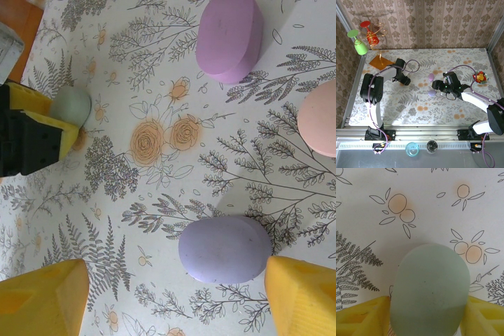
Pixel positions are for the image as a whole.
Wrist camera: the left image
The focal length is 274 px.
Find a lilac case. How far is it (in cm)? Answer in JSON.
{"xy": [225, 248], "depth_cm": 16.3}
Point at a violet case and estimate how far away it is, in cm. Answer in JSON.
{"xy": [230, 36], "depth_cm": 17.5}
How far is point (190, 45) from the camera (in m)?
0.226
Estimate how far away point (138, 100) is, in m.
0.258
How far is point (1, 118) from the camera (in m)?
0.236
